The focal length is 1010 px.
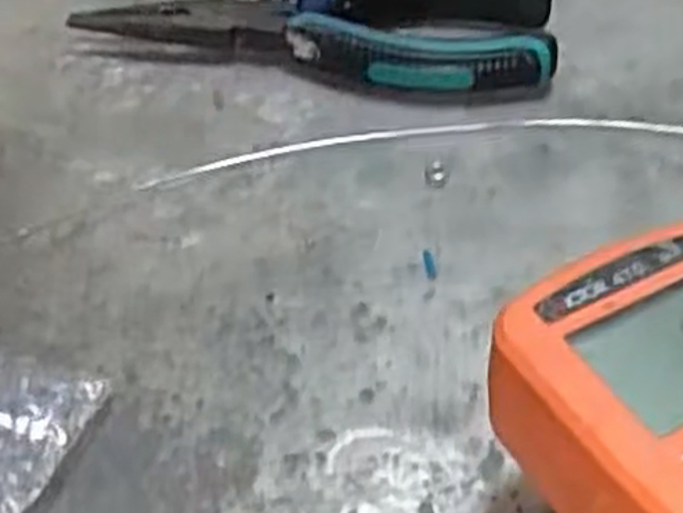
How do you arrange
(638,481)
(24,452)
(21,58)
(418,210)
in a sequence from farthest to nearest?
(21,58) → (418,210) → (24,452) → (638,481)

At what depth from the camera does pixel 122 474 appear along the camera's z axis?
0.240m

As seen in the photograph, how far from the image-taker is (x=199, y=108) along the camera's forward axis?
1.087ft

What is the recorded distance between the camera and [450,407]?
0.821 ft

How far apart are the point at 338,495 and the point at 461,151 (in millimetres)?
125

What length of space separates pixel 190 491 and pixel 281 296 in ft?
0.195

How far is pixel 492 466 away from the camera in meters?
0.238

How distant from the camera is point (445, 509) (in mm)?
231

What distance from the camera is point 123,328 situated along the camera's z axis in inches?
10.64

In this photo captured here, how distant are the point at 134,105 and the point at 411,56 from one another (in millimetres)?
89

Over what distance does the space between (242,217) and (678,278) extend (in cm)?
13.7

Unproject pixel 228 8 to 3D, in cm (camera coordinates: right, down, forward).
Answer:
(-3.8, -8.4, 34.9)

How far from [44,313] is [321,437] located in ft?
0.267

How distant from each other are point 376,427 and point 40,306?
94 mm

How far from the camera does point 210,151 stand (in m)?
0.313

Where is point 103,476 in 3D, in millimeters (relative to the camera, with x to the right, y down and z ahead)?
(-53, 49, 240)

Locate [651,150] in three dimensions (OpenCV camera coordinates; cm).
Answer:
(9.9, -3.4, 31.4)

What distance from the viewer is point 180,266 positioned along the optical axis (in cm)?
28.5

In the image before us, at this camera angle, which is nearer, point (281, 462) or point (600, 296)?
point (600, 296)

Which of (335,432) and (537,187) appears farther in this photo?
(537,187)

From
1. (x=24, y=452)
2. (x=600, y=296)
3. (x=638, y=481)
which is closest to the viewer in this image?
(x=638, y=481)

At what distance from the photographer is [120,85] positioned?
340mm
